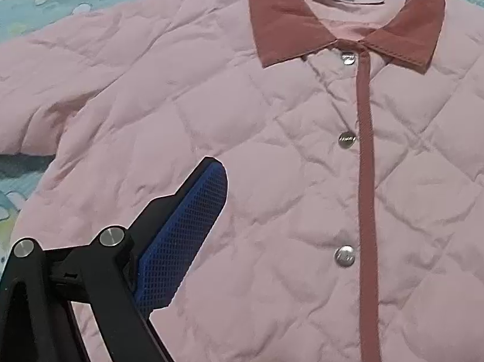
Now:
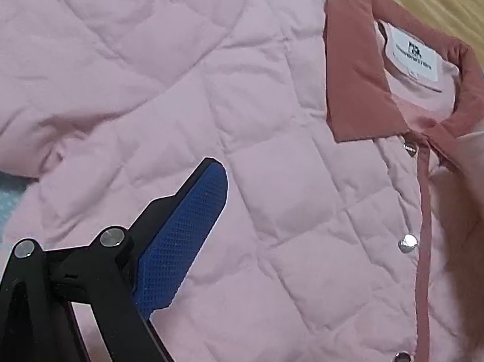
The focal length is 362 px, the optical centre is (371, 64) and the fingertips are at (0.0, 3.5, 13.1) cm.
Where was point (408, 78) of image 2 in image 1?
[343, 2]
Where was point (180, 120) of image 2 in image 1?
[139, 85]
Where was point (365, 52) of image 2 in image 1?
out of view
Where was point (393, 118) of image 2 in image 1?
[318, 34]
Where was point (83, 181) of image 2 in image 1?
[77, 138]
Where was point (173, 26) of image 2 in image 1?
[132, 31]
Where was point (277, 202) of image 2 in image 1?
[211, 123]
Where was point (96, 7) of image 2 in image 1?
[81, 40]
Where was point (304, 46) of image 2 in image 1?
[232, 8]
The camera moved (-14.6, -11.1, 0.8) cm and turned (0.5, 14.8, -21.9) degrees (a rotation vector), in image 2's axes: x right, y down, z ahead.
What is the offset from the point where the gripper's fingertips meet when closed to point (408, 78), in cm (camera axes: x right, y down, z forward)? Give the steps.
In image 1: (343, 2)
Lens distortion: small
Corrected for the turn = (343, 2) rotated by (-0.5, -14.8, 21.9) degrees = (274, -22)
Shift in x = 274 - 408 = -134 px
Pixels from centre = 274 - 371 = -97 px
Depth = (focal length × move right - pixels from centre × move ahead) / shift = (362 × (-14.6) - (-97) × 0.8) / (-134) = (-5285.2 - (-77.6)) / (-134) = -5207.6 / (-134) = 38.9 cm
Right of the camera = (x - centre x) × depth / focal length = (408 - 371) × 38.9 / 362 = 4.0 cm
Down from the camera = (y - centre y) × depth / focal length = (78 - 64) × 38.9 / 362 = 1.5 cm
Offset = (right, down, depth) - fingertips = (4.0, 1.5, 38.9) - (0.0, 3.5, 13.1) = (4.0, -2.0, 25.8) cm
Between the fingers? no
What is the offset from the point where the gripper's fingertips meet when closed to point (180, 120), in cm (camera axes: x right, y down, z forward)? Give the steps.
In image 1: (139, 85)
Lens distortion: too large to triangulate
Estimated depth ≈ 21.4 cm
Right of the camera ≈ -12.6 cm
Down from the camera ≈ 3.7 cm
Offset = (right, down, depth) - fingertips = (-12.6, 3.7, 21.4) - (0.0, 3.5, 13.1) = (-12.6, 0.2, 8.3) cm
Between the fingers? no
